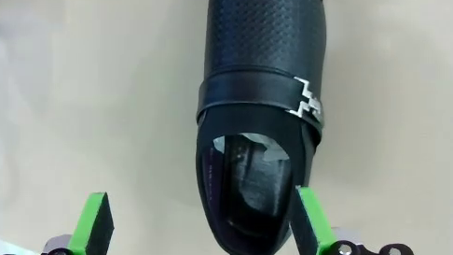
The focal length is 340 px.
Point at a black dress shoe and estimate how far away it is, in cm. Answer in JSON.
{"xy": [259, 117], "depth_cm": 19.1}
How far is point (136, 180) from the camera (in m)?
0.338
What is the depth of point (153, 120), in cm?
31.6
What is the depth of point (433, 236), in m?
0.258
